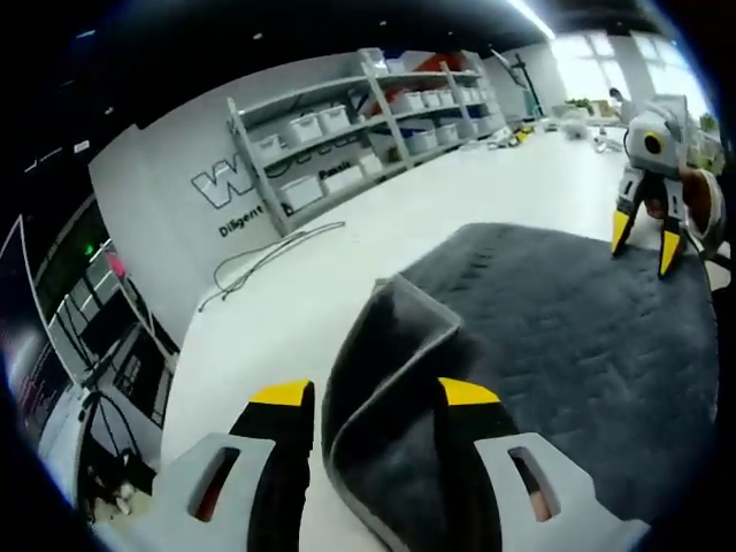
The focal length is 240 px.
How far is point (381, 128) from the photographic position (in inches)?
113.80

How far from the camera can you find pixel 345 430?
0.406 ft

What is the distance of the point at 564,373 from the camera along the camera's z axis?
0.110 m

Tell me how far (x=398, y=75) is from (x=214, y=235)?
110.12 inches

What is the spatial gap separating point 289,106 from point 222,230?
4.868 feet

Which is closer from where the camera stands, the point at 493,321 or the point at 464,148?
the point at 493,321

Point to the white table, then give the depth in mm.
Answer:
[288,288], 463 mm

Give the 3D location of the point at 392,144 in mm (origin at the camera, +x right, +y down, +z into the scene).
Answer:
(290, -1815, 3068)

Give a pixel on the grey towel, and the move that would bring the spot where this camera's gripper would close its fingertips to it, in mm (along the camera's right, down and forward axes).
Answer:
(552,345), offset (128, -1, 6)

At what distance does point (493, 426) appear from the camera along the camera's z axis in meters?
0.066

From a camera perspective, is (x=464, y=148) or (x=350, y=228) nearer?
(x=350, y=228)

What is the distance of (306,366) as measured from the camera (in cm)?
24.3

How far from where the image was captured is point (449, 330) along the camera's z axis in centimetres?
15.5

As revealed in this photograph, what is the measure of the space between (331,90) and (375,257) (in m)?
2.591

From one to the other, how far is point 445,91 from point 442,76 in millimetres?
278

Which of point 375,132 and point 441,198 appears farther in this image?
point 375,132

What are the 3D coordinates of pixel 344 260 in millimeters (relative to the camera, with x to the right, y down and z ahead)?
(-52, -26, 464)

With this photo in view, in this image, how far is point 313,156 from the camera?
2579 millimetres

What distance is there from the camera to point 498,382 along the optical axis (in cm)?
13.0
